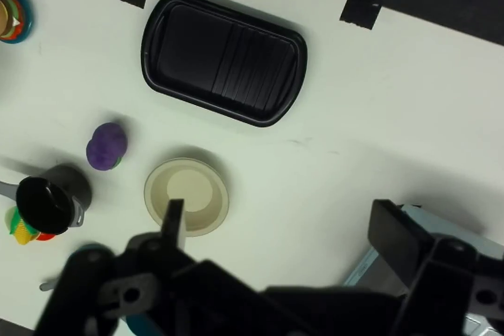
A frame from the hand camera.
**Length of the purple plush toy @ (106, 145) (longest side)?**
0.088 metres

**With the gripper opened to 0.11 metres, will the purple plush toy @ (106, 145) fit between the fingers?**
yes

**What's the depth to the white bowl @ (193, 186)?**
0.644 metres

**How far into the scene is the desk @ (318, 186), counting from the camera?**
0.612 metres

